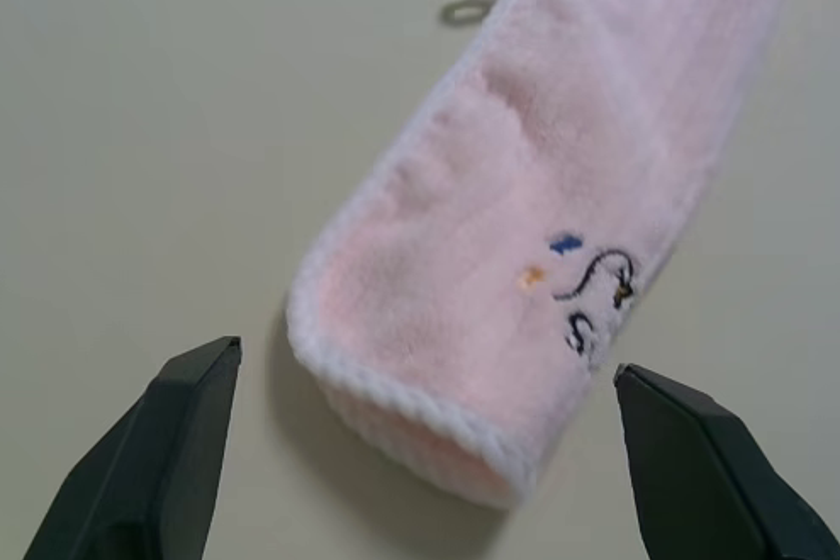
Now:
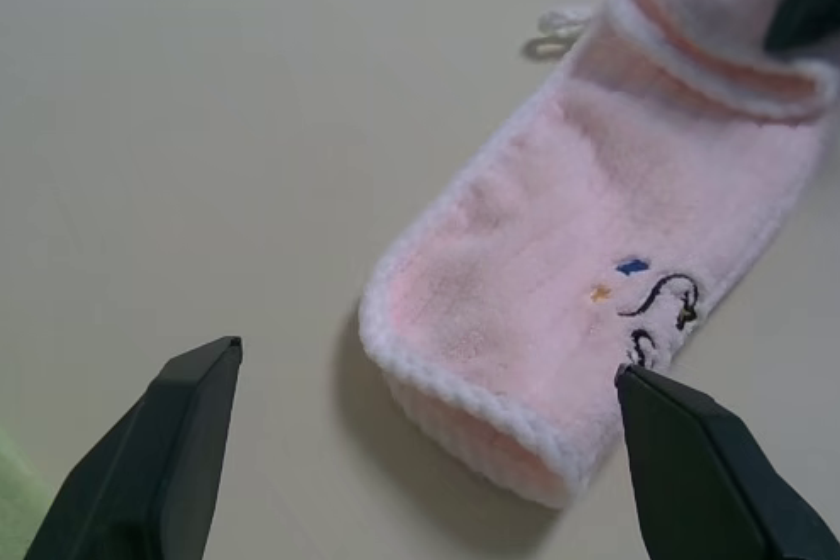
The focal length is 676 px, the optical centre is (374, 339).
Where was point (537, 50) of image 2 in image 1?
[453, 15]
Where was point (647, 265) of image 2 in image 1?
[580, 242]
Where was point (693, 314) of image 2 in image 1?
[629, 291]
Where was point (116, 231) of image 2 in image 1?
[16, 242]
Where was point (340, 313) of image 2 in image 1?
[268, 315]
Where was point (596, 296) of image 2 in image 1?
[530, 279]
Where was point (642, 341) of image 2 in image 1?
[580, 325]
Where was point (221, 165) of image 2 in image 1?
[126, 160]
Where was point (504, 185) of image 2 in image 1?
[430, 165]
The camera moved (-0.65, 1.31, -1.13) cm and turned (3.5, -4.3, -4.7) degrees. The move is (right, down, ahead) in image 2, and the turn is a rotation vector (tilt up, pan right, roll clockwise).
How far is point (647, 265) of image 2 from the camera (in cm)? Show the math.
In image 1: (580, 242)
Lens distortion: small
Corrected for the turn = (580, 242) rotated by (-3.5, 4.3, 4.7) degrees = (641, 301)
Parallax in y = 301 - 265 = 36 px
Pixels from centre = 301 - 339 = -38 px
Depth = (focal length · move down - pixels from centre · move ahead) / parallax = (676 · 1.31 - (-38) · (-1.13)) / 36 = (885.56 - 42.94) / 36 = 842.62 / 36 = 23.4 cm
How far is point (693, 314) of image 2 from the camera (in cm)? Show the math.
In image 1: (629, 291)
Lens distortion: small
Corrected for the turn = (629, 291) rotated by (-3.5, 4.3, 4.7) degrees = (690, 355)
Parallax in y = 355 - 314 = 41 px
Pixels from centre = 355 - 339 = 16 px
Depth = (focal length · move down - pixels from centre · move ahead) / parallax = (676 · 1.31 - 16 · (-1.13)) / 41 = (885.56 - (-18.08)) / 41 = 903.64 / 41 = 22.0 cm
